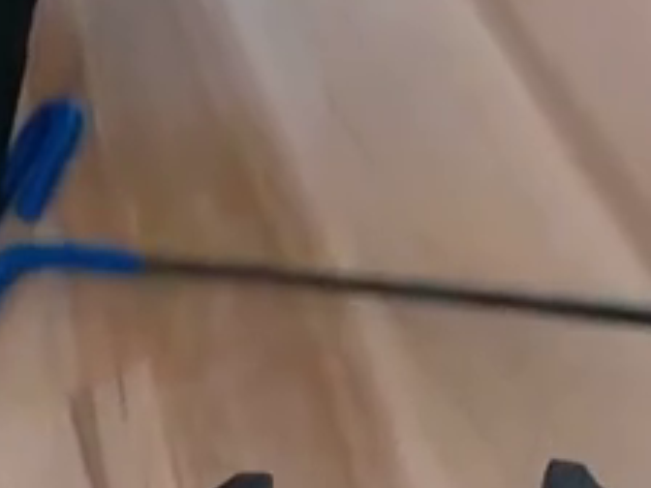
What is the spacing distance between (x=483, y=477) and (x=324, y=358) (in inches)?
1.46

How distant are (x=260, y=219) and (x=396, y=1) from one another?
0.197 feet

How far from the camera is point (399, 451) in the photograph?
15.2 centimetres

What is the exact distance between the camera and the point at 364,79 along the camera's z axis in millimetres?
202

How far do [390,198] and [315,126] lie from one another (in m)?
0.027

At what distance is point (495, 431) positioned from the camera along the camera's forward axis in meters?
0.149

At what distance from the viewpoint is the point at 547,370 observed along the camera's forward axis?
15.2 cm

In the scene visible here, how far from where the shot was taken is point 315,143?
196 millimetres

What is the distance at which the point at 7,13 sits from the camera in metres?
0.201

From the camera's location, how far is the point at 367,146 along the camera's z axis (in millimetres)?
192

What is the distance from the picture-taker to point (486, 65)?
0.635 ft

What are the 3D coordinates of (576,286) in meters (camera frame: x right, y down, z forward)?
(0.042, 0.007, 0.160)

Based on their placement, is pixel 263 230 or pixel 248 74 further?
pixel 248 74

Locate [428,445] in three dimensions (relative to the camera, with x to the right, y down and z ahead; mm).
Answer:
(17, 33, 152)

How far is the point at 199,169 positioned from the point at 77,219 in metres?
0.029

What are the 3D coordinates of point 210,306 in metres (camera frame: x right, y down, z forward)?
(-0.022, 0.012, 0.182)

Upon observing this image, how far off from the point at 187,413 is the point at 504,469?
0.059 meters

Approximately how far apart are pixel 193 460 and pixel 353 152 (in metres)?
0.069

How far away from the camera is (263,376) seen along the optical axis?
169mm
